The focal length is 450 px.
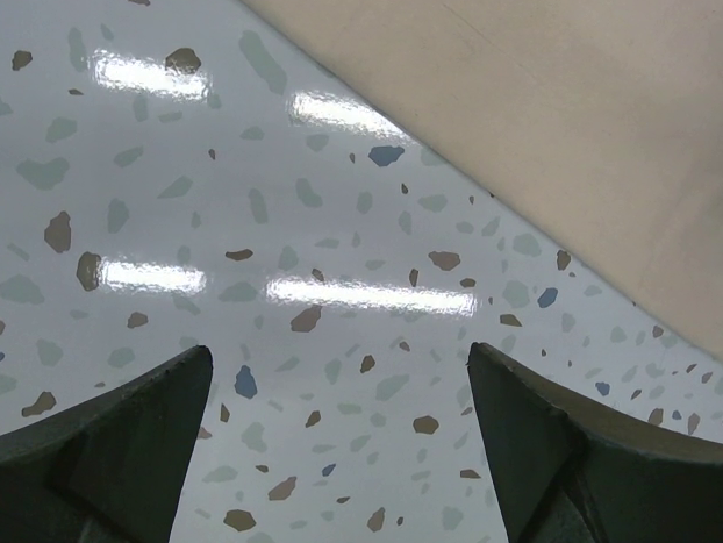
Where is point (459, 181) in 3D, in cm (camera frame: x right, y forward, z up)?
(5.7, 26.2, 5.2)

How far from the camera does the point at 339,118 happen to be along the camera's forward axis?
0.780 ft

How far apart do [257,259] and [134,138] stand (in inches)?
3.30

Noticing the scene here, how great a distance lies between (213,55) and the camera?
0.712 feet

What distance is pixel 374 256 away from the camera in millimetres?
263

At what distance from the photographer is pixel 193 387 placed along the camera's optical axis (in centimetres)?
13.0

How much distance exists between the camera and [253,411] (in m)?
0.27

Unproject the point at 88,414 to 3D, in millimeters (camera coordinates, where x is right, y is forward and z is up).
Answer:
(-53, 88, -28)

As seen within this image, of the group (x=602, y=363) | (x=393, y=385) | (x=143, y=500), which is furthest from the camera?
(x=602, y=363)

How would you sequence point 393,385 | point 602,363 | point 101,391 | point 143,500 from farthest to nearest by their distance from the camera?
1. point 602,363
2. point 393,385
3. point 101,391
4. point 143,500

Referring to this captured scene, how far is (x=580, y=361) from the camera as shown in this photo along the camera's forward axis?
0.32 metres

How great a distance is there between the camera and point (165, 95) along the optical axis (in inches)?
8.55

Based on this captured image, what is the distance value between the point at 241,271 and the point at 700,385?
360 mm

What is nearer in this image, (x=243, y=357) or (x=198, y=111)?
(x=198, y=111)

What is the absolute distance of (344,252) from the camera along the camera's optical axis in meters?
0.26

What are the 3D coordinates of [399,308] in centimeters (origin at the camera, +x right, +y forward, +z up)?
(2.3, 27.5, -2.3)

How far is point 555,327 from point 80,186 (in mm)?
292

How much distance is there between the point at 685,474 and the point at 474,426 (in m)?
0.28

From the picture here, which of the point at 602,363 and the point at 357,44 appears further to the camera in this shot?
the point at 602,363

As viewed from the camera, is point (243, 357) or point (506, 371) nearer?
point (506, 371)

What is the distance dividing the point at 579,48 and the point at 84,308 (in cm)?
30.4

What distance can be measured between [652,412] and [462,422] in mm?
163

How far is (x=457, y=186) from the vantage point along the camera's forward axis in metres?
0.26
